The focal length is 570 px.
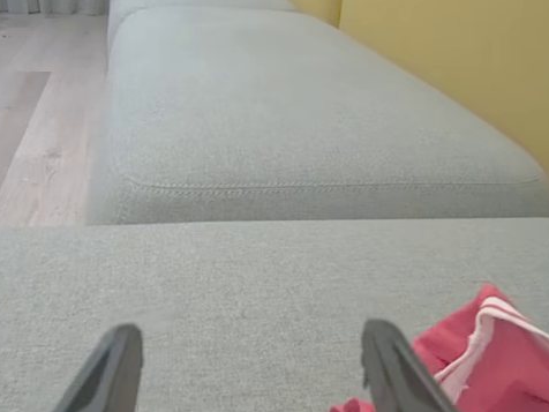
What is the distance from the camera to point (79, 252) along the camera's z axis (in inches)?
15.56

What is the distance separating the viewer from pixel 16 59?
7.995 feet

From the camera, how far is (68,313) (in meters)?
0.32

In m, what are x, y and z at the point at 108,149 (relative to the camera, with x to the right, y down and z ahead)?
(-0.202, -0.068, 0.694)

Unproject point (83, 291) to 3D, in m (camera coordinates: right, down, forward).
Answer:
(-0.119, 0.053, 0.343)

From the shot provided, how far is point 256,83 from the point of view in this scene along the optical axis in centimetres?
83.9

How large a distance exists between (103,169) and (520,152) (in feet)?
1.76

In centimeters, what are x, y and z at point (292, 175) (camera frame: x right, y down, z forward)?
(1.9, -3.1, 63.5)

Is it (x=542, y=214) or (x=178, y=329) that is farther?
(x=542, y=214)

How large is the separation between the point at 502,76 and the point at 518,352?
2.490 feet

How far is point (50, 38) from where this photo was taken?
2854mm

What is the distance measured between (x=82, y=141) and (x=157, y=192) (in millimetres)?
1125

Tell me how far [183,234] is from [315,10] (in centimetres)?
148.6

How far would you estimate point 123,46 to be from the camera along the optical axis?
1.15 m

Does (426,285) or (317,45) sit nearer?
(426,285)

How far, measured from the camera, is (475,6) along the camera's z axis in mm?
988

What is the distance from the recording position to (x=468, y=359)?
23.4 centimetres

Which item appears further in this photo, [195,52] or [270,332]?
[195,52]

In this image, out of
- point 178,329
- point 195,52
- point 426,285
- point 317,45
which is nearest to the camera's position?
point 178,329

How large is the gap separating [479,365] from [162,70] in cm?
77.9

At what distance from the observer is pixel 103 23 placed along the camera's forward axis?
3.28 metres

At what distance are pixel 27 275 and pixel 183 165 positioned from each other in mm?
288

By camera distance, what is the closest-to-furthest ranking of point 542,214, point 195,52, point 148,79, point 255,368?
point 255,368 < point 542,214 < point 148,79 < point 195,52
